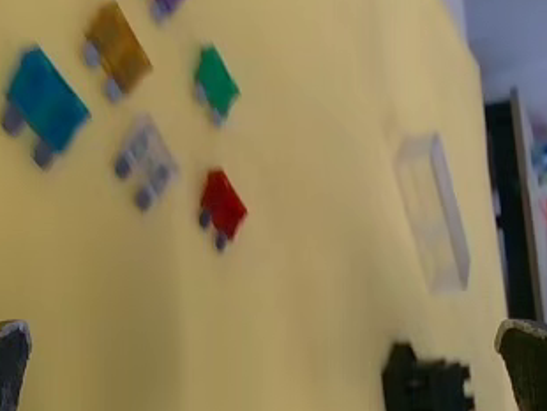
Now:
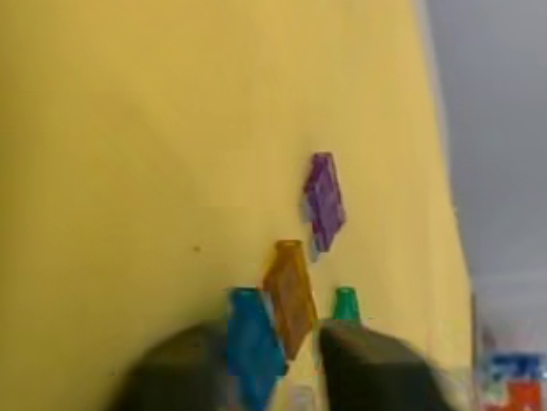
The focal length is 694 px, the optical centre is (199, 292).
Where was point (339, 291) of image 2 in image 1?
[202, 48]
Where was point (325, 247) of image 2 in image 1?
[168, 10]
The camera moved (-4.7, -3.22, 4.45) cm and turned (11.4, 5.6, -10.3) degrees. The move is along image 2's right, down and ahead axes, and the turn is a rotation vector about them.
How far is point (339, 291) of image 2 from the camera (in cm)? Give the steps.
Match in image 1: (202, 48)
Lens distortion: small
With the camera's turn undone = (202, 48) rotated by (-11.4, -5.6, 10.3) degrees = (165, 192)
Shift in x = 165 - 339 = -174 px
Pixels from centre = 165 - 199 = -34 px
Depth = (focal length * move right - pixels from centre * move ahead) / shift = (694 * (-4.7) - (-34) * 4.45) / (-174) = (-3261.8 - (-151.3)) / (-174) = -3110.5 / (-174) = 17.9 cm
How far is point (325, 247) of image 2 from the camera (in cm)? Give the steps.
Match in image 1: (168, 10)
Lens distortion: small
With the camera's turn undone = (168, 10) rotated by (-11.4, -5.6, 10.3) degrees = (140, 152)
Shift in x = 140 - 325 = -185 px
Pixels from centre = 140 - 199 = -59 px
Depth = (focal length * move right - pixels from centre * move ahead) / shift = (694 * (-4.7) - (-59) * 4.45) / (-185) = (-3261.8 - (-262.55)) / (-185) = -2999.25 / (-185) = 16.2 cm
